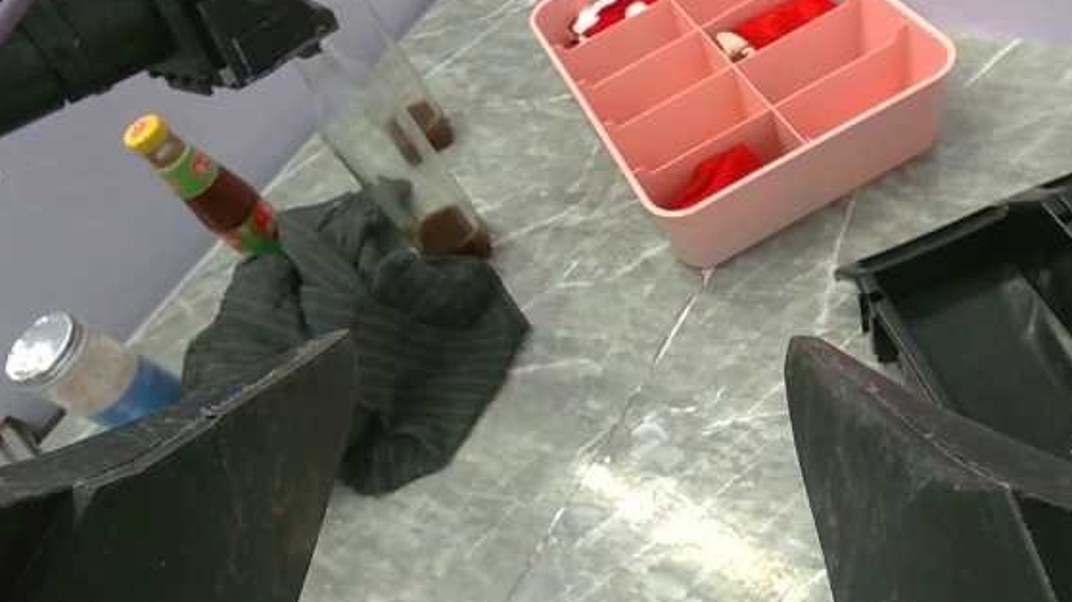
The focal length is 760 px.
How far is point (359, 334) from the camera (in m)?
0.526
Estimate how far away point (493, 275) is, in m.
0.628
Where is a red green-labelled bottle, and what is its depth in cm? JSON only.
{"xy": [223, 200], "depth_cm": 63.9}
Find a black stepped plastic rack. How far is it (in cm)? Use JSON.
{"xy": [1028, 315], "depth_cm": 47.0}
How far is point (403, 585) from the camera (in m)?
0.508
